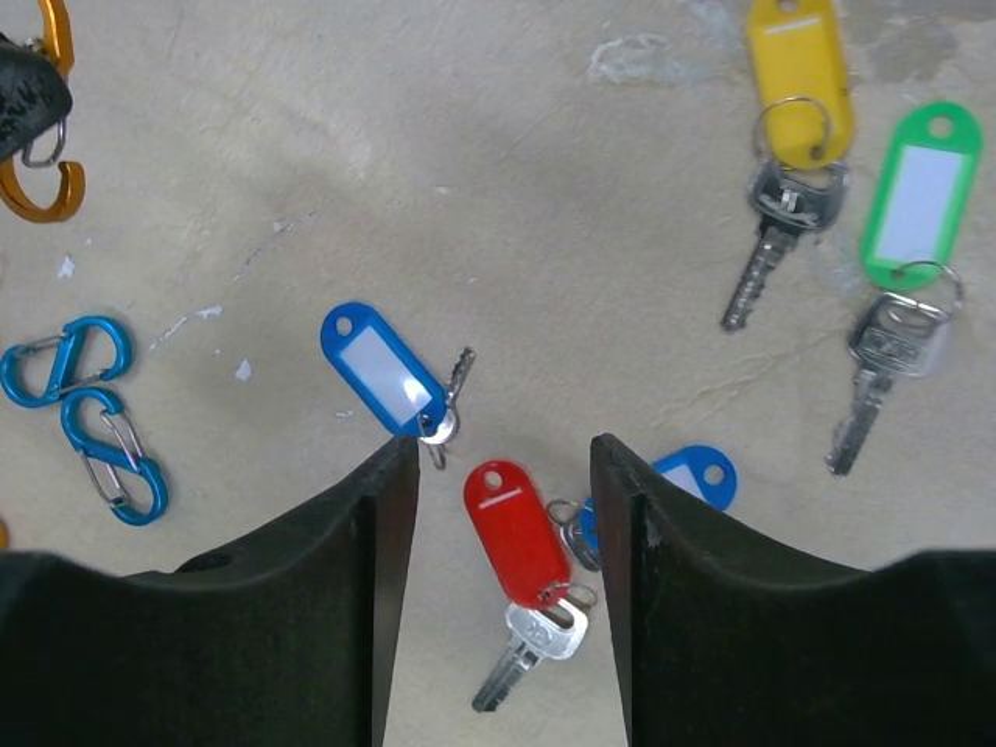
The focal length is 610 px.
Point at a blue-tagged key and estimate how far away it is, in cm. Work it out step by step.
Location: (368, 354)
Opposite edges: (324, 353), (454, 408)
Size in the image = √((454 - 324)² + (408 - 353)²) = 141 px
Real size ≈ 4.5 cm
Distance = focal length · real size / size in the image = 610 · 4.5 / 141 = 19.5 cm
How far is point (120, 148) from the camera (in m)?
0.194
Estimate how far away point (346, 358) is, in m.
0.191
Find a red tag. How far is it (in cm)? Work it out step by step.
Location: (503, 501)
Opposite edges: (485, 462), (549, 606)
Size in the image = √((549 - 485)² + (606 - 462)²) = 158 px
Real size ≈ 4.9 cm
Distance = focal length · real size / size in the image = 610 · 4.9 / 158 = 18.9 cm
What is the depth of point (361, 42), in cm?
17.8
